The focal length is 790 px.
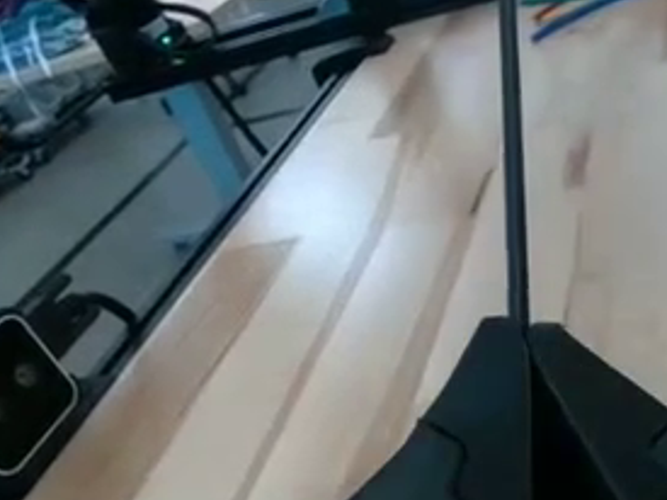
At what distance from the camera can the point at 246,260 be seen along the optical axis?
1.231 feet

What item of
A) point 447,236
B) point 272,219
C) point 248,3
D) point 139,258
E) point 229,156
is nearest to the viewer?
point 447,236

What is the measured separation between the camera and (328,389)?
0.880ft

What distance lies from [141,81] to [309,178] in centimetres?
35.5

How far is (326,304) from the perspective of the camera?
1.028 feet

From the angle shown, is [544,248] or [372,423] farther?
[544,248]

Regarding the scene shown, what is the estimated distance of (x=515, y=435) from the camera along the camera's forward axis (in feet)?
0.231

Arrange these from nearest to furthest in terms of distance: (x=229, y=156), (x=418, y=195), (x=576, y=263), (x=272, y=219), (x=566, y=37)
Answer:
1. (x=576, y=263)
2. (x=418, y=195)
3. (x=272, y=219)
4. (x=566, y=37)
5. (x=229, y=156)

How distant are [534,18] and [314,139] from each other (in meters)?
0.165

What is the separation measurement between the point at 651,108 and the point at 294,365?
0.195 meters

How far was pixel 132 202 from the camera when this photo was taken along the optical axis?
2.988 m

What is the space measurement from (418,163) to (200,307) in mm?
124

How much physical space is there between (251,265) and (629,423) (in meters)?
0.305

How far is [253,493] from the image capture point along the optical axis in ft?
0.792

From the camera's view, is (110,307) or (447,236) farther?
(110,307)

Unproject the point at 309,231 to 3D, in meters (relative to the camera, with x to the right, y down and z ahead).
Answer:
(-0.010, -0.009, 0.373)

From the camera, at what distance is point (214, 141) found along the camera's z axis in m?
2.223

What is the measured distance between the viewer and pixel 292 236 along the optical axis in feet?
1.231

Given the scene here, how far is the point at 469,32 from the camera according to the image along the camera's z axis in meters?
0.529

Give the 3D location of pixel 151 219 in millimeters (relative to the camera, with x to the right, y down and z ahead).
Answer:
(-602, -105, 2780)

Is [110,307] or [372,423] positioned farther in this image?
[110,307]

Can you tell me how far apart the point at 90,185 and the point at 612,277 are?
3325mm

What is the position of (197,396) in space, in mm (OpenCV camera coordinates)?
(-48, 53, 297)
